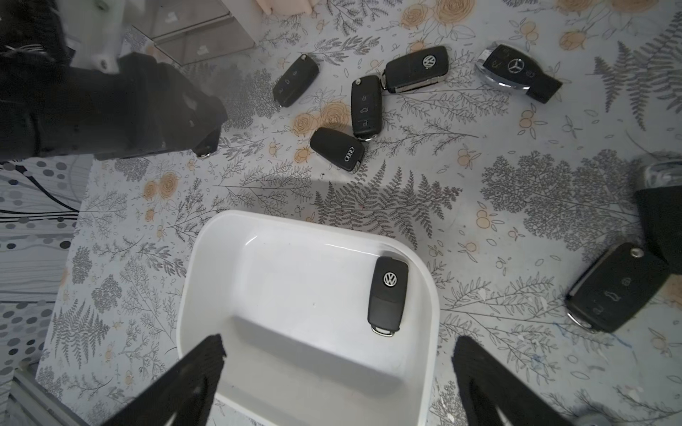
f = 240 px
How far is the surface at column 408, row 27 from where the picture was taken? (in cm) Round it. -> 28
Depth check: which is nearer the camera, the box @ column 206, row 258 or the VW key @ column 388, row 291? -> VW key
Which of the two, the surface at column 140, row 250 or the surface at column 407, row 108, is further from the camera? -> surface at column 140, row 250
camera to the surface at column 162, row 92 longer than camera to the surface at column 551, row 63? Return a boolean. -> False
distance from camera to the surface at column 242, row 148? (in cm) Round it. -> 34
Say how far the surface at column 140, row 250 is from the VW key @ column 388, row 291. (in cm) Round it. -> 39
